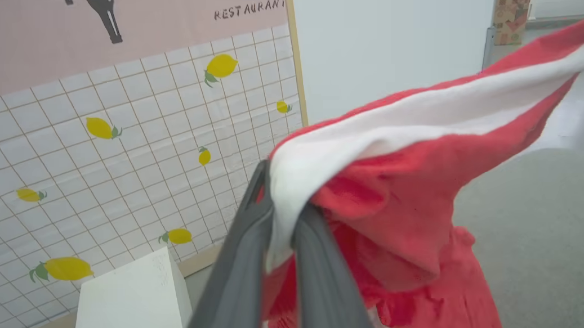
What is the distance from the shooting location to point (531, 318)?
0.28 metres

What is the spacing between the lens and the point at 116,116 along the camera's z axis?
1.718 feet

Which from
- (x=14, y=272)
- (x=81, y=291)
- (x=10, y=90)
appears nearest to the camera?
(x=10, y=90)

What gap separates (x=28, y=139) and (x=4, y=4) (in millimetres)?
232

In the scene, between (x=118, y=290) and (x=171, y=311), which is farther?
(x=118, y=290)

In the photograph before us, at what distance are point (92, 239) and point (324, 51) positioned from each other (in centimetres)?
83.1

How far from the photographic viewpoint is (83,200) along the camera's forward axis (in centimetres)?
55.7

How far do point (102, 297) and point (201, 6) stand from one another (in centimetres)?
68.9

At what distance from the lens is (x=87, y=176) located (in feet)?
1.77

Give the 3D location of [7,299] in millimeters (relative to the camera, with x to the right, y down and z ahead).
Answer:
(-648, 314, 557)

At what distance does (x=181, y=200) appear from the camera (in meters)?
0.68

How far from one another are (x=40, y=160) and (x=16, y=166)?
0.134 ft

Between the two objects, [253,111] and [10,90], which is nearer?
[10,90]

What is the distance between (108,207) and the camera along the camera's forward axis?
59.2cm

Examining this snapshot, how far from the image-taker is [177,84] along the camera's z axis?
55.9cm

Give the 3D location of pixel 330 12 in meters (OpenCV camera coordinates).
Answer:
(0.116, -0.466, 0.823)

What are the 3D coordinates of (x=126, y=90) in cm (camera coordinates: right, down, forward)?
(-33.2, -14.8, 51.3)

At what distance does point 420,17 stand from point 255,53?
75.7 centimetres

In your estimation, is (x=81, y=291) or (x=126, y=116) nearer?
(x=126, y=116)

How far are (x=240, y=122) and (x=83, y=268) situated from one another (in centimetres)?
52.0

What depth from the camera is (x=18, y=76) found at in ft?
1.36

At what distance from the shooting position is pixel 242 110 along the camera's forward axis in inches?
26.01

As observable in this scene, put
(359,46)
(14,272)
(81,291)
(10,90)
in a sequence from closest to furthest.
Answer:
(10,90)
(14,272)
(81,291)
(359,46)
